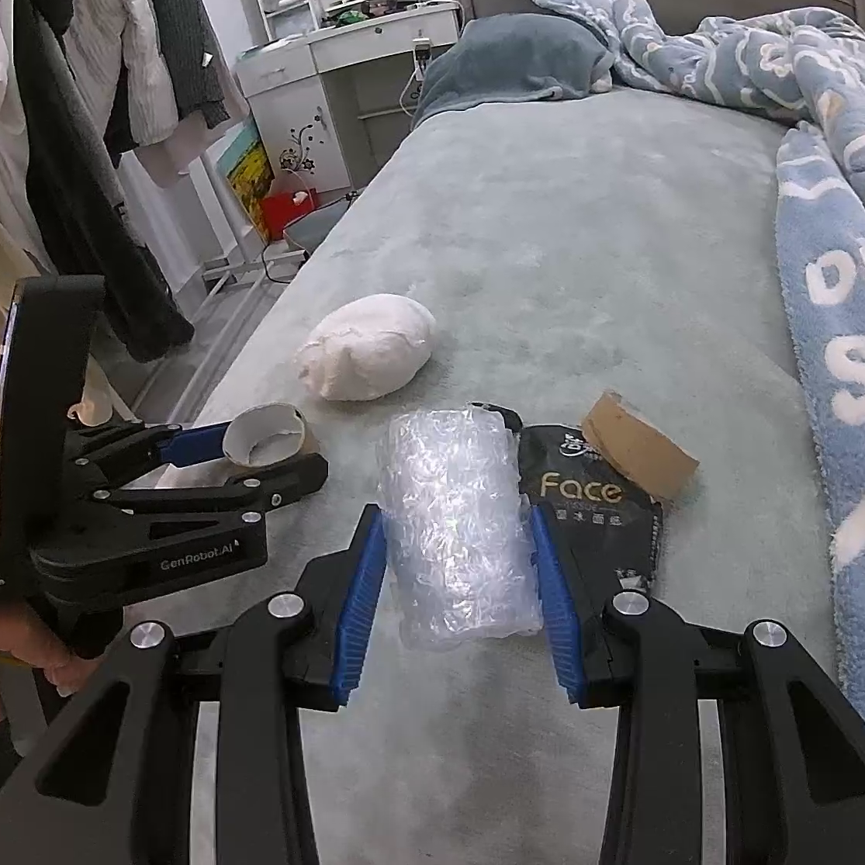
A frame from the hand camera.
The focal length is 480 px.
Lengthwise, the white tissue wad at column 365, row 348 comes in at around 7.8 centimetres.
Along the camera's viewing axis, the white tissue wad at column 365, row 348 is 22.8 centimetres out.
